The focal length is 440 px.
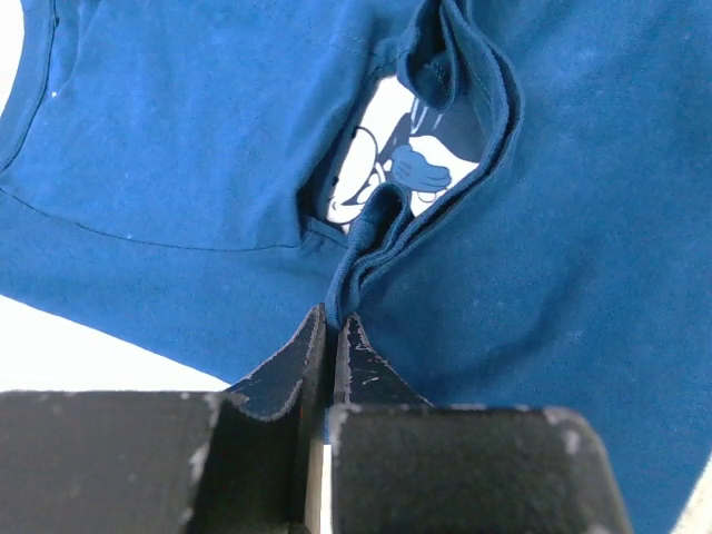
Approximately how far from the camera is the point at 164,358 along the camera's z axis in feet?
0.806

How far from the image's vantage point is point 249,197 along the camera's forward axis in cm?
22.9

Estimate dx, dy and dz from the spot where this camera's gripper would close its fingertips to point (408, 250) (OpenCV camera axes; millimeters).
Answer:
(26, -25, 11)

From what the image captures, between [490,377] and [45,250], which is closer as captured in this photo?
[490,377]

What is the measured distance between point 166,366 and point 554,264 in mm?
207

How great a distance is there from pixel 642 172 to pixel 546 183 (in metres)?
0.036

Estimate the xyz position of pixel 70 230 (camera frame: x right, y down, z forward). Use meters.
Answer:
(-0.172, -0.024, 0.261)

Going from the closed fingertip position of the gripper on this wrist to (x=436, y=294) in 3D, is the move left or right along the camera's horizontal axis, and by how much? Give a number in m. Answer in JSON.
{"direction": "right", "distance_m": 0.039}

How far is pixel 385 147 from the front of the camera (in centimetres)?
22.2

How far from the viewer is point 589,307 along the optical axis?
16.7cm

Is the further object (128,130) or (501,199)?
(128,130)

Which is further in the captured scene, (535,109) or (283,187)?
(283,187)

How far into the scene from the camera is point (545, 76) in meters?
0.175

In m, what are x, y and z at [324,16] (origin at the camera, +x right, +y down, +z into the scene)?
(-0.015, -0.130, 0.222)

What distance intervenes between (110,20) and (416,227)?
9.41 inches

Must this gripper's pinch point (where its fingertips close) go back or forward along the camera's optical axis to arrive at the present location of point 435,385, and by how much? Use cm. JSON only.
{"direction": "forward", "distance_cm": 3.0}

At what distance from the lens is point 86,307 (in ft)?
0.838

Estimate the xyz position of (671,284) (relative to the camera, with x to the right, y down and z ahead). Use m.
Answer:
(0.120, 0.005, 0.163)

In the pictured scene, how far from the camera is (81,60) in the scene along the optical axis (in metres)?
0.267

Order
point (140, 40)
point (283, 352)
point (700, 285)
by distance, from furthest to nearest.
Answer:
point (140, 40), point (700, 285), point (283, 352)

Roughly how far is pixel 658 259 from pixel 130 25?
30.2 cm

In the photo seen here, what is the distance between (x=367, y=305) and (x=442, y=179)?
0.263 feet

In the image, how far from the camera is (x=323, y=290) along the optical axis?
0.710 ft

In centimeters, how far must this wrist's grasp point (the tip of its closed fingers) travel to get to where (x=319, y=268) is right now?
7.1

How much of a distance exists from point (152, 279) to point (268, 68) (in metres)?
0.133

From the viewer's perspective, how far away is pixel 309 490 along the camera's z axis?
0.231 ft

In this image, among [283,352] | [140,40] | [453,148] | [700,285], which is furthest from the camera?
[140,40]
